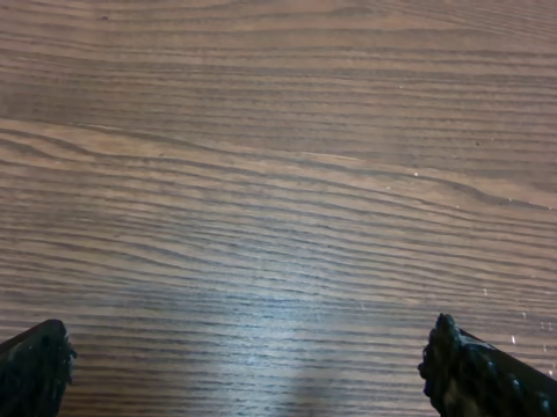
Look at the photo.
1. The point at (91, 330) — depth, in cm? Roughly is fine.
14 cm
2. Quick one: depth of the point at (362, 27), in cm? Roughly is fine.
24 cm
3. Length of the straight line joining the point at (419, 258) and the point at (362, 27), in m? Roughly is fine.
0.15 m
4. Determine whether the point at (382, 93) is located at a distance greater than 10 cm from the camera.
yes
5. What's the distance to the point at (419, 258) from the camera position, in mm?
181 mm
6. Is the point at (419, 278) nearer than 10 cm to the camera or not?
no
